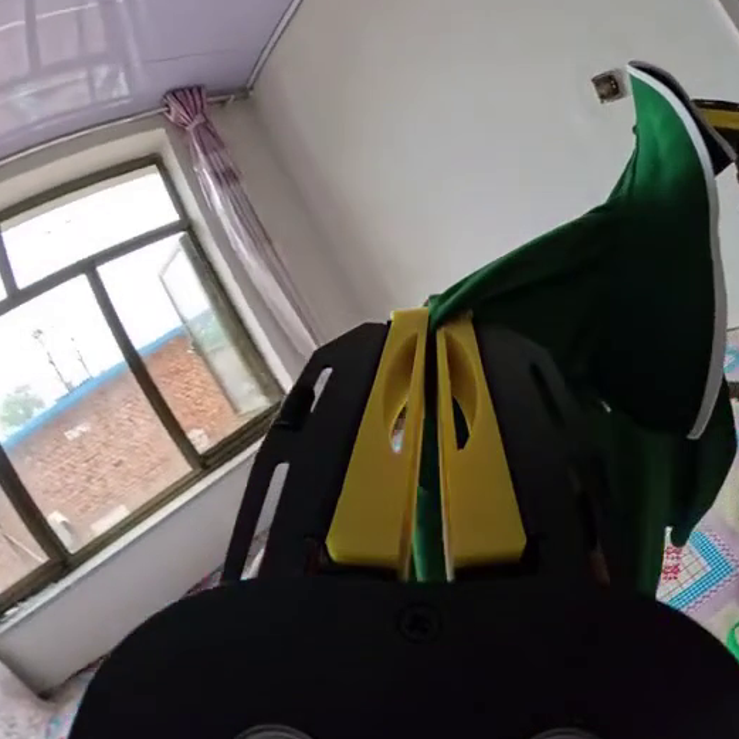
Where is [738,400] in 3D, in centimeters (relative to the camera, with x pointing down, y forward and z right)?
(13.9, 90.2, 113.2)

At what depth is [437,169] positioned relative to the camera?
1.635 metres

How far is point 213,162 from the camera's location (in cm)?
199.0

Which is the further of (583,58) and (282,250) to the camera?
(282,250)

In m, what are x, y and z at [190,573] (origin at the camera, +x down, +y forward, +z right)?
(1.088, 1.908, -0.969)

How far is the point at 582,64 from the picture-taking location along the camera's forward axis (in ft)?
3.214

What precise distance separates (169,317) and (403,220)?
58.87 inches

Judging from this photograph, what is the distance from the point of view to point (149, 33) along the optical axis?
1.325 metres

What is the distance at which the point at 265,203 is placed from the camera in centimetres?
226.1

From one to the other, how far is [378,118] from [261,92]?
1045 mm

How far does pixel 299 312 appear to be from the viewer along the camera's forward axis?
217.5 cm

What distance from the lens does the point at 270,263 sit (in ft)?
6.949

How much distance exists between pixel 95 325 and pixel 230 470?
1.099 m

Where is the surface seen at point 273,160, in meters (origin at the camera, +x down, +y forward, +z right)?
(-1.302, 2.314, -0.657)

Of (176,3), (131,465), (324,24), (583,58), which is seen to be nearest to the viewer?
(583,58)

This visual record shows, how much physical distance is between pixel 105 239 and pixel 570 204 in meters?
2.463

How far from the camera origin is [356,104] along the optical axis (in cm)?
172.5

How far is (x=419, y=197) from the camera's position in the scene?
1.787m

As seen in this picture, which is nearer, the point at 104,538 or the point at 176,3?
the point at 176,3

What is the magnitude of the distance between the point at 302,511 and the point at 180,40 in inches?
94.58

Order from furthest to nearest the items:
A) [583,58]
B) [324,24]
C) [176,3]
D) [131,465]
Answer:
[131,465], [324,24], [176,3], [583,58]

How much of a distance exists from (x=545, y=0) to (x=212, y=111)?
2051 millimetres
